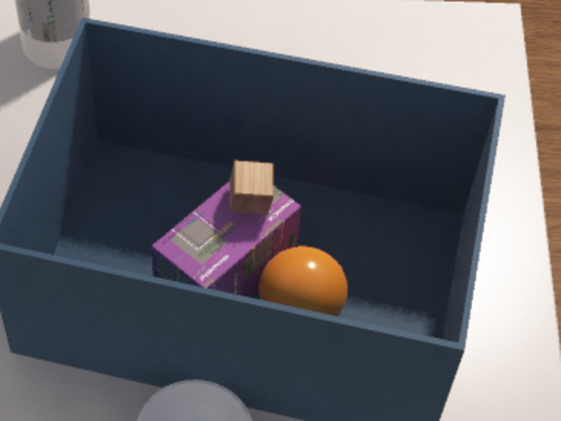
Distance between the box near (226, 245) and the cube near (251, 188) please

5.4 cm

What distance separates the box near (226, 245) from the camera?

108.6 cm

Say the depth of the cube near (251, 188).

107.9 cm

How far away from the viewer does point (421, 263) sit?

118.5 cm

please estimate depth for point (338, 88)

111.9 cm

